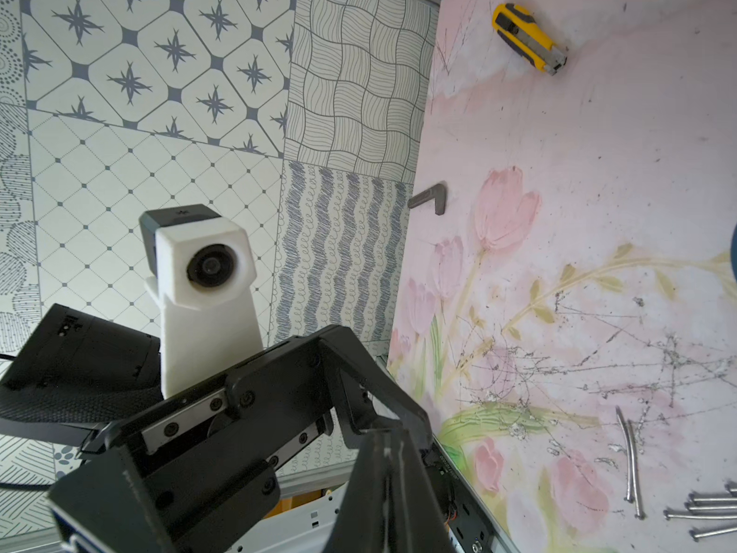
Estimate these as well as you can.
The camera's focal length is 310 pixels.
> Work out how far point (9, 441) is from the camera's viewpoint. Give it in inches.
About 21.7 in.
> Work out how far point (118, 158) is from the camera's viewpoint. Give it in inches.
About 19.6 in.
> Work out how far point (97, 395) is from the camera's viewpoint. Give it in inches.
About 7.3 in.
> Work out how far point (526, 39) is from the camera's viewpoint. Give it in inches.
About 14.3 in.
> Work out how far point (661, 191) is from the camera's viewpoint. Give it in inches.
About 10.0 in.
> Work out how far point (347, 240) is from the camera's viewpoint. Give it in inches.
About 26.2 in.
